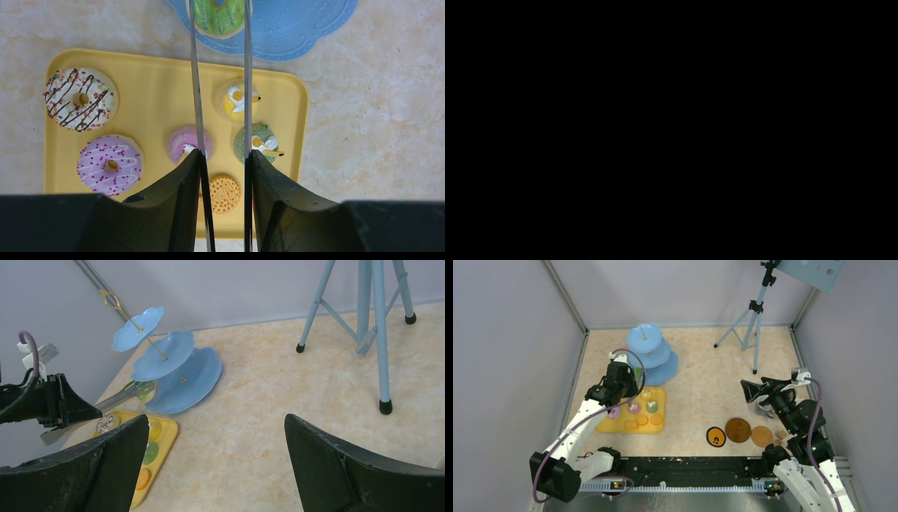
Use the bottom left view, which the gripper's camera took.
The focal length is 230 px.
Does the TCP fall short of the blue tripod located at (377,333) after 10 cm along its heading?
yep
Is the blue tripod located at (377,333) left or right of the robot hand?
right
